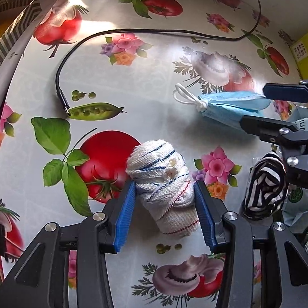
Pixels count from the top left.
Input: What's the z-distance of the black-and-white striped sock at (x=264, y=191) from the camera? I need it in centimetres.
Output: 14.9 cm
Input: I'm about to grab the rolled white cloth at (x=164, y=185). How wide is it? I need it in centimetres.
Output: 4.3 cm
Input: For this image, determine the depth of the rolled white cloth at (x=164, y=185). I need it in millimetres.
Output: 112 mm
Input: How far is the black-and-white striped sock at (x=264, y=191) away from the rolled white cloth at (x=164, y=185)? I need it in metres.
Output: 0.116 m
